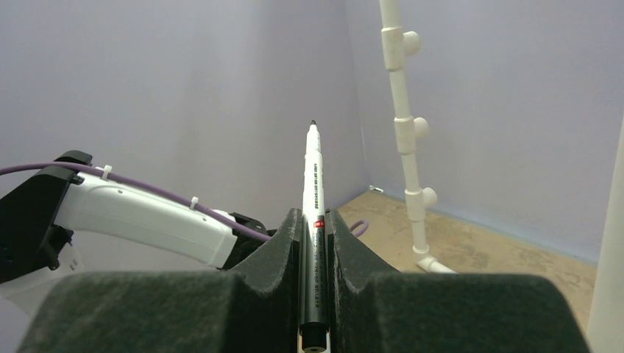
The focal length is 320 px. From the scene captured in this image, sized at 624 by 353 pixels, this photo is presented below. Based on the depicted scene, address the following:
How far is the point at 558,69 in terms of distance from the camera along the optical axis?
22.09 inches

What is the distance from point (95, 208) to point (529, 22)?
28.64 inches

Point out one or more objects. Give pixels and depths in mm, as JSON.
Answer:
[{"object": "marker", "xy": [314, 169], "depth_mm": 167}]

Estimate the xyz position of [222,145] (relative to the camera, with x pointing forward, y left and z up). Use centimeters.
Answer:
(74.8, 22.3, 8.4)

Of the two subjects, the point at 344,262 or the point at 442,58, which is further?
the point at 442,58

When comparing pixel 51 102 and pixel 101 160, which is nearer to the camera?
pixel 51 102

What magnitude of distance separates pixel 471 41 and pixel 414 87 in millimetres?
171

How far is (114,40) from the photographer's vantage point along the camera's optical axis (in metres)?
0.586

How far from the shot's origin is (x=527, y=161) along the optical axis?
25.85 inches

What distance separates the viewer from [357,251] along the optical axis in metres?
0.095

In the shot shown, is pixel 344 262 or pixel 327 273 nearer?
pixel 344 262

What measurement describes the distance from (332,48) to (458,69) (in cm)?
34.5

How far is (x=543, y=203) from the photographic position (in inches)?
26.09

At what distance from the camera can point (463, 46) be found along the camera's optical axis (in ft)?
2.207

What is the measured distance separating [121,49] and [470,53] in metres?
0.694

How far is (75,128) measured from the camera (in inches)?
22.80

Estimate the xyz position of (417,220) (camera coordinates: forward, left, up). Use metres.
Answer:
(0.632, -0.197, -0.078)

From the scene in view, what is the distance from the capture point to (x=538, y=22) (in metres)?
0.559
